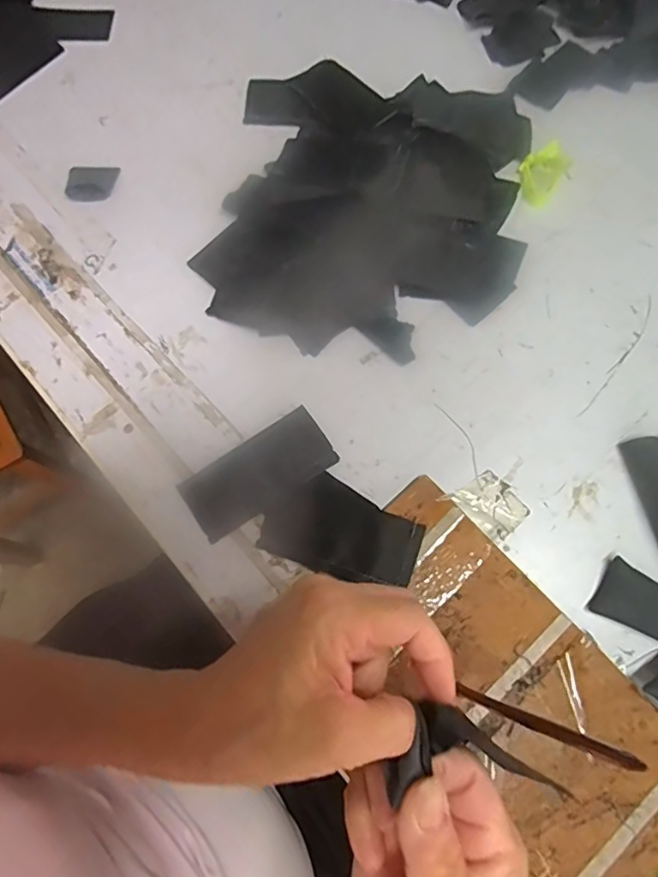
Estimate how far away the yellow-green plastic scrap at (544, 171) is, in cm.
48.3
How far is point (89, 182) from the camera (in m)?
0.51
